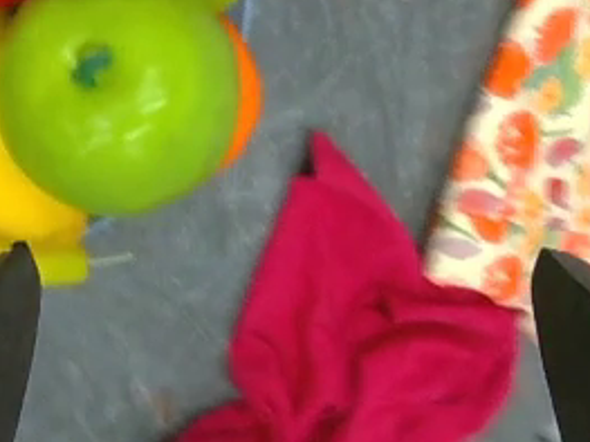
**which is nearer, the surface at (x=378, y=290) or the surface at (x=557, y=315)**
surface at (x=557, y=315)

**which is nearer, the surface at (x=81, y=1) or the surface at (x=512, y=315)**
surface at (x=81, y=1)

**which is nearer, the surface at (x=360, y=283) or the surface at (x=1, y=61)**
surface at (x=1, y=61)

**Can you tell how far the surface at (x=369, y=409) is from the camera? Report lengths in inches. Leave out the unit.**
22.3

